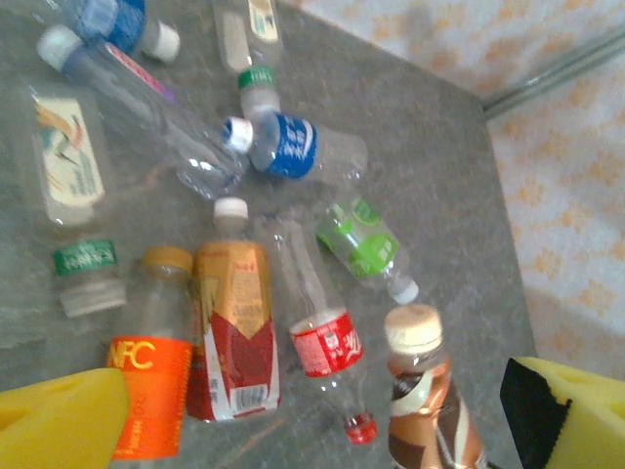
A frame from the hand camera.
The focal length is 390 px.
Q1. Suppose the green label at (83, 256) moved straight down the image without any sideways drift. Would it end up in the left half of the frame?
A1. yes

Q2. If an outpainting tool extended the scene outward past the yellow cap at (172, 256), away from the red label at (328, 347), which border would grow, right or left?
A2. left

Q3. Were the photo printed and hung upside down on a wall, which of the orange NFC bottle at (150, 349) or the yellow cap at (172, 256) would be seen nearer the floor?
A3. the yellow cap

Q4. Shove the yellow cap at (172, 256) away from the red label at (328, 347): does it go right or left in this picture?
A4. left

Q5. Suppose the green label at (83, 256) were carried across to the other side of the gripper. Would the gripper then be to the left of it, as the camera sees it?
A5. yes

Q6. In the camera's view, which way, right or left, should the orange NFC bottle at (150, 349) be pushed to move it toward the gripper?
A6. right

